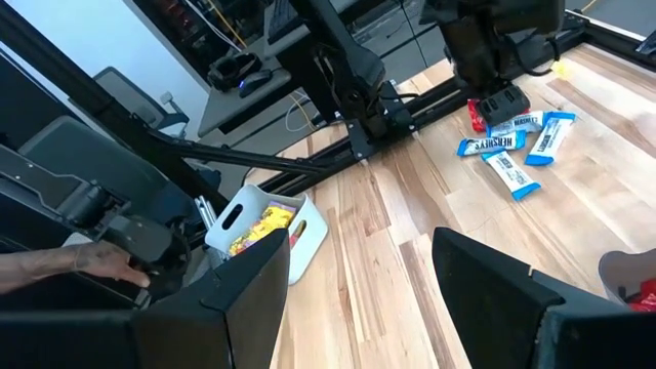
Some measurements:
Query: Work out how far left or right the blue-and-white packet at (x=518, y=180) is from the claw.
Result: right 23.1 centimetres
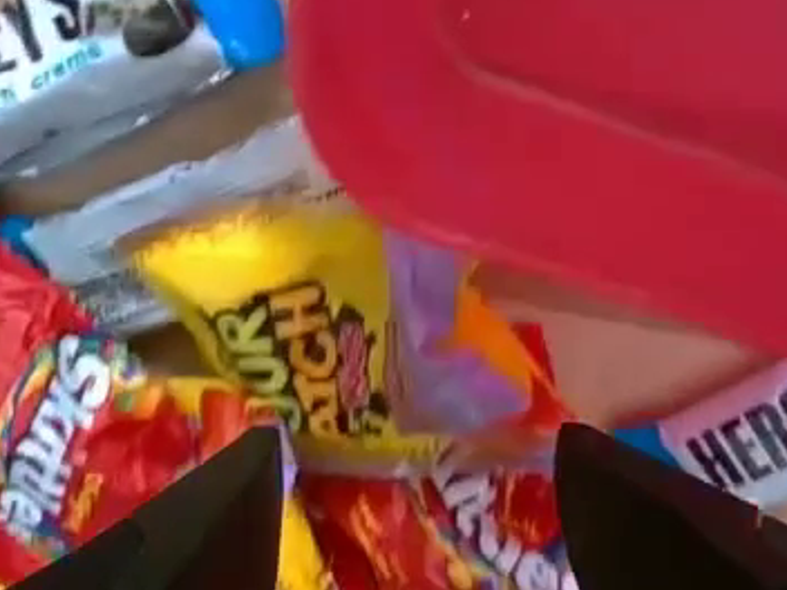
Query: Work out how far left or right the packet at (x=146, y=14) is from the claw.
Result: left 4.5 centimetres
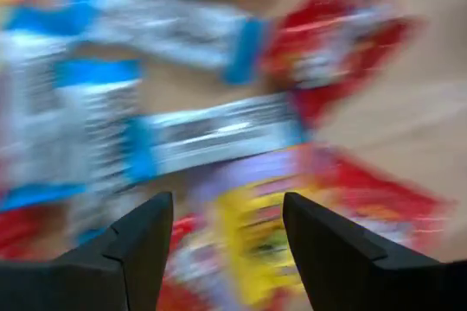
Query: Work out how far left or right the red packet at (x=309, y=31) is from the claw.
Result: right 4.0 centimetres
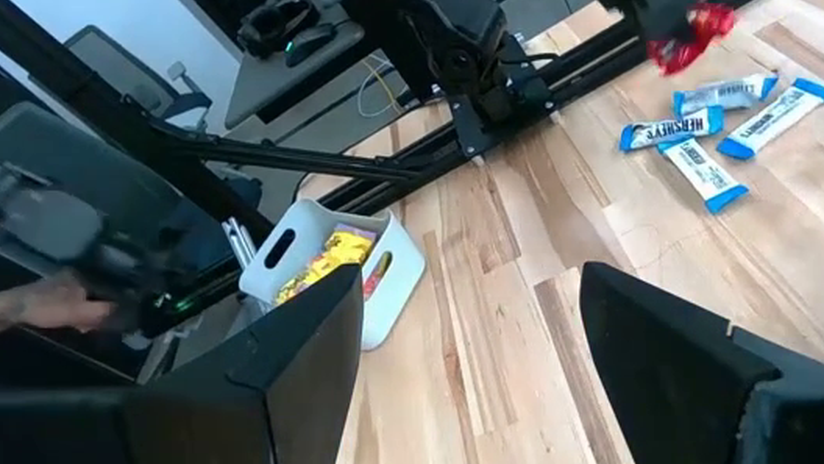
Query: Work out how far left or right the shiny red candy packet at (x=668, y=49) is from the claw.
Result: right 17.8 centimetres
